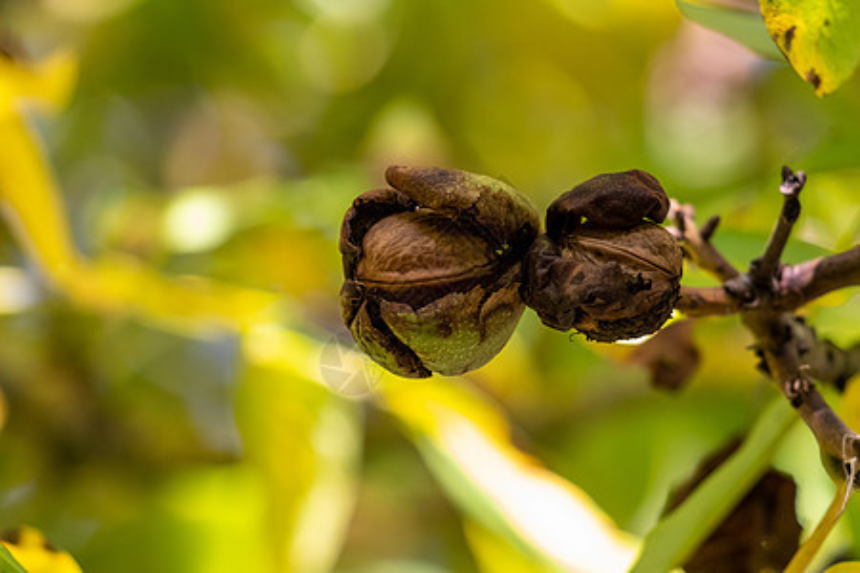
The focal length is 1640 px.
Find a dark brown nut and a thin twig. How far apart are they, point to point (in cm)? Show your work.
Dark brown nut: at (434, 270), depth ≈ 35.0 cm
Thin twig: at (780, 230), depth ≈ 37.2 cm
Difference in the image plane ≈ 7.9 cm
Depth difference = 37.2 - 35.0 = 2.2 cm
Straight-line distance = √(difference in the image plane² + depth difference²) = √(7.9² + 2.2²) = 8.2 cm
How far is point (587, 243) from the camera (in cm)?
35.1
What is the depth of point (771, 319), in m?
0.388
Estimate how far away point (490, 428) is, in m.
0.545
